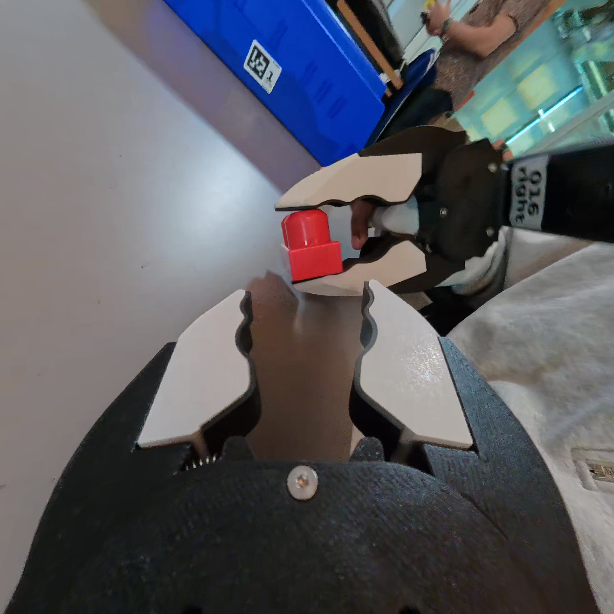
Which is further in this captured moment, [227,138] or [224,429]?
[227,138]

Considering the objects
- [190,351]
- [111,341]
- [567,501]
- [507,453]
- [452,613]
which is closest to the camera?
[452,613]

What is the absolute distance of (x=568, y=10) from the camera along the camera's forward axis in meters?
3.635

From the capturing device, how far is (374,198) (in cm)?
15.8

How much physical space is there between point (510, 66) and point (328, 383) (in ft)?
20.812

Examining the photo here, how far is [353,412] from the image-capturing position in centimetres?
7.5

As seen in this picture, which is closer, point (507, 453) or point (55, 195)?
point (507, 453)

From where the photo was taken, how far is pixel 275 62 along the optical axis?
300 mm

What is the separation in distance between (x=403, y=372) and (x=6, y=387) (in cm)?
13.8

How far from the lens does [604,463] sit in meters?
0.162

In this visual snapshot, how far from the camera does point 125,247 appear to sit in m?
0.142

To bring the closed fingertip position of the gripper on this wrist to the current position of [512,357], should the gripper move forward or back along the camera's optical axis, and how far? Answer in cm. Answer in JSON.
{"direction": "forward", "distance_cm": 10.5}

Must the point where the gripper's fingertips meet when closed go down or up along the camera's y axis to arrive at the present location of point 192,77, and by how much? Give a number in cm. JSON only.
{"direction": "up", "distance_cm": 22.1}

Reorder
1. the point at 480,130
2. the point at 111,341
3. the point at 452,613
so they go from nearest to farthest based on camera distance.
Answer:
the point at 452,613 → the point at 111,341 → the point at 480,130

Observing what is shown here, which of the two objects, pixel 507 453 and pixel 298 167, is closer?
pixel 507 453

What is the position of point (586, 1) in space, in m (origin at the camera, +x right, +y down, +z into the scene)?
(3.562, -3.900, 3.285)

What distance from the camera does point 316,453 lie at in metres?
0.162

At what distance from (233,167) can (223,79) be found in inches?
5.98

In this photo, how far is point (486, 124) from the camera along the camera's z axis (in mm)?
4459

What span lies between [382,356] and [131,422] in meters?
0.072

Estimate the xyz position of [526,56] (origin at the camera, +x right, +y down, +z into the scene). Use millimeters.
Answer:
(3399, -3874, 3983)

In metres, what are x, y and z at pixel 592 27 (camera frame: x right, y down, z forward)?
(3.801, -3.725, 3.427)

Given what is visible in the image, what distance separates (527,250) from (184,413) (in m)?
0.409

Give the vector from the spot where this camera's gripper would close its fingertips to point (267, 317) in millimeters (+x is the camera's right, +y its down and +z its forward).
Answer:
(-27, 17, 41)

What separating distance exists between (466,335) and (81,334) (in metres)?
0.333

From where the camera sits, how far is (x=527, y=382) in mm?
233

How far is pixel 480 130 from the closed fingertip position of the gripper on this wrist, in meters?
6.145
